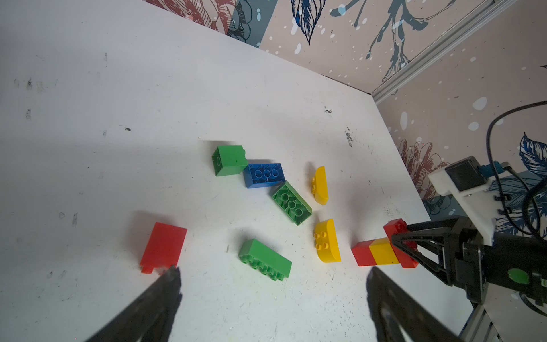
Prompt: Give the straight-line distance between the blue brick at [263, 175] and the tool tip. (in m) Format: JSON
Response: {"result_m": 0.214}

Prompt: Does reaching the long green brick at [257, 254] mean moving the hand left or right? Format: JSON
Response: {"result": "left"}

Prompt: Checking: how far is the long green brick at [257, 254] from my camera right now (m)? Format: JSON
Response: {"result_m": 0.236}

